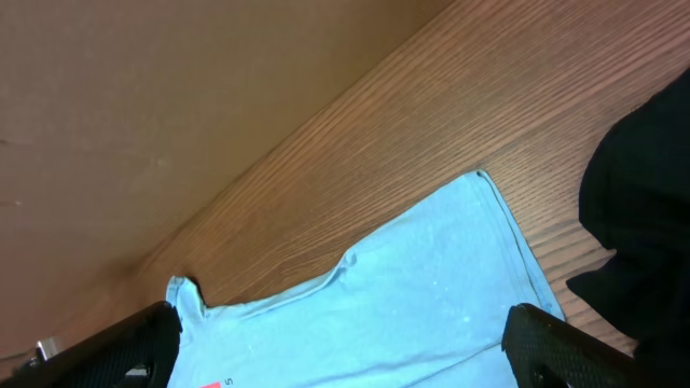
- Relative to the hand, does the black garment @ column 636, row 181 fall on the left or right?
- Right
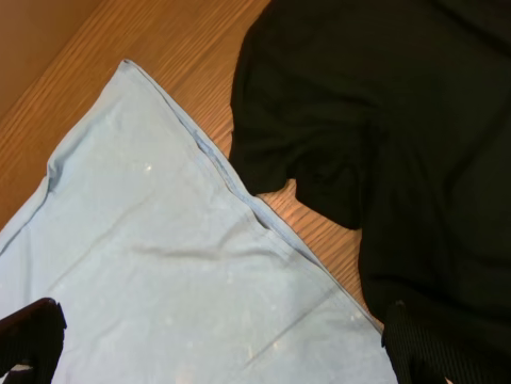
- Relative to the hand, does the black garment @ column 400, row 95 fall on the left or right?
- Right
